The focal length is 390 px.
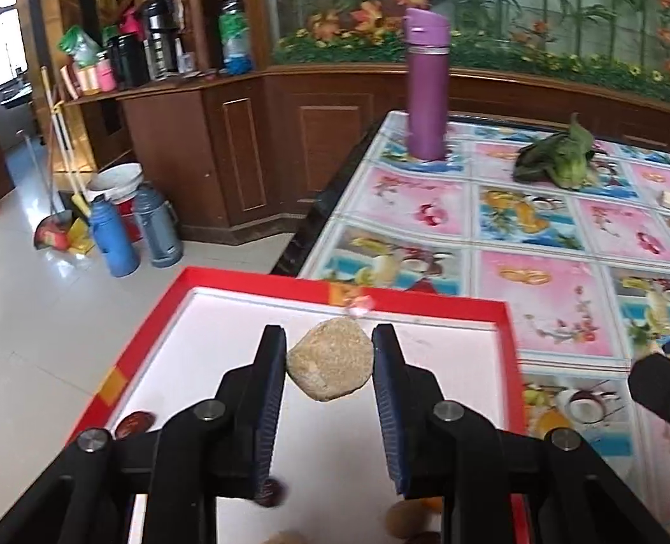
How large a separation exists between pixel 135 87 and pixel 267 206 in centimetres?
77.4

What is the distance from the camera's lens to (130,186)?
149.8cm

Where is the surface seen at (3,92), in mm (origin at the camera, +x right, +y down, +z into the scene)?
(-3682, -1886, 2813)

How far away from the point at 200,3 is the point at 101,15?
0.769 m

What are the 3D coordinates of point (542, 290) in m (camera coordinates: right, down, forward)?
(0.193, 0.020, 0.330)

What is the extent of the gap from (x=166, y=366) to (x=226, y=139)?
1.322 metres

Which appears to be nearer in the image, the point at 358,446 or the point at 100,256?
the point at 358,446

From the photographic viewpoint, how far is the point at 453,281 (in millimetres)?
350

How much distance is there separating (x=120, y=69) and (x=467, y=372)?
5.294 feet

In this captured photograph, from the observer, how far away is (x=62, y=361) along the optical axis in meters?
1.162

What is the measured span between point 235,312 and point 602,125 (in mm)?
1425

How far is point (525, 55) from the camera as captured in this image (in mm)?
1115

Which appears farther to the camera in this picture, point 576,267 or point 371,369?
point 576,267

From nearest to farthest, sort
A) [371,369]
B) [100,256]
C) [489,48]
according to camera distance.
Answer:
[371,369]
[489,48]
[100,256]

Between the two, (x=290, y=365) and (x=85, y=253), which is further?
(x=85, y=253)

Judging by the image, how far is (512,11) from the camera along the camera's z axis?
41.24 inches

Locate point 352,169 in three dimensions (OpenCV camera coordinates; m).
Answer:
(0.024, -0.140, 0.526)

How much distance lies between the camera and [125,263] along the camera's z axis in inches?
59.58

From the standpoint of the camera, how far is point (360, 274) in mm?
352

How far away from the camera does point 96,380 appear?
1110mm

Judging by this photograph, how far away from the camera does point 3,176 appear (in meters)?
2.358

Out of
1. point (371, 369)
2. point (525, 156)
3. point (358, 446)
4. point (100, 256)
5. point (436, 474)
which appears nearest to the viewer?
point (436, 474)

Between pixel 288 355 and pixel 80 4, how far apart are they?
210.3 cm
